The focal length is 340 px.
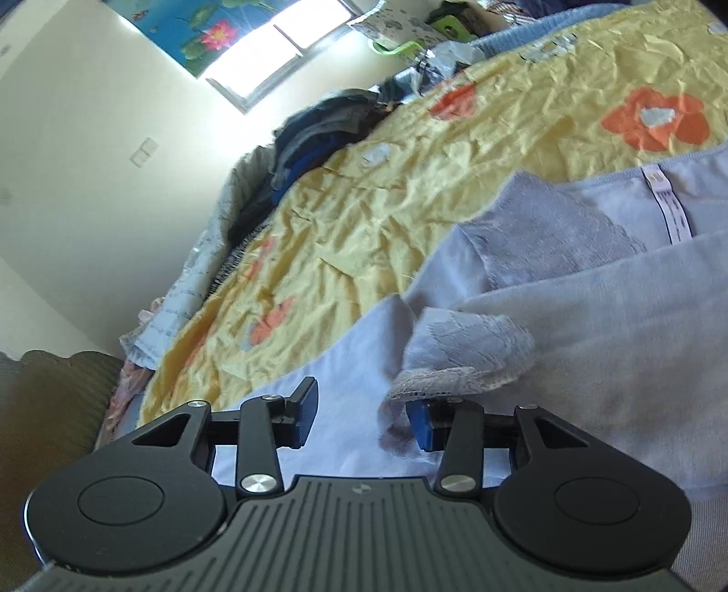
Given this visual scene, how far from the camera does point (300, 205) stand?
0.54 metres

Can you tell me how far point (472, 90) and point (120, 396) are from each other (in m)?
1.38

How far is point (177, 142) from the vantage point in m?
1.61

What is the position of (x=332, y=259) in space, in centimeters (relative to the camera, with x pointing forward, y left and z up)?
(35.0, 2.7, 4.7)

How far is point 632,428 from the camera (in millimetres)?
83

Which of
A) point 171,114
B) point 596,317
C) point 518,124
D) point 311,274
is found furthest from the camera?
point 171,114

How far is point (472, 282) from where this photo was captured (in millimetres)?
184

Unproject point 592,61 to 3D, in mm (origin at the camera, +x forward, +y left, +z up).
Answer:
(235, -261, 272)

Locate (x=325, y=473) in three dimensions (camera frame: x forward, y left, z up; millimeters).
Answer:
(174, 19, -95)

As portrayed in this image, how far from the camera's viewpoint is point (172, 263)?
182.0cm

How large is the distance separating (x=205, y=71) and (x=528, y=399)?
2.21 meters

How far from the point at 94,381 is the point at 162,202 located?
43.51 inches

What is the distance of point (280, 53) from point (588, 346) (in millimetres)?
2292

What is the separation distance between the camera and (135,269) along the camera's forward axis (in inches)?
68.09

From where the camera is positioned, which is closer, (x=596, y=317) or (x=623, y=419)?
(x=623, y=419)

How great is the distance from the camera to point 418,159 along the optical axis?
35.7cm

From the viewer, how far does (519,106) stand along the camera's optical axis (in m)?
0.28

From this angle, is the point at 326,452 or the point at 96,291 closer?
the point at 326,452

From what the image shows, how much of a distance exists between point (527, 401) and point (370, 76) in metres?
2.33

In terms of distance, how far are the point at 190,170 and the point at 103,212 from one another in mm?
600

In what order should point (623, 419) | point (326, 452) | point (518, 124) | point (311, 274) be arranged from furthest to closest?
point (311, 274), point (518, 124), point (326, 452), point (623, 419)

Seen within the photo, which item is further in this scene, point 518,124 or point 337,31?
point 337,31

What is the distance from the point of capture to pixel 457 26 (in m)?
1.50
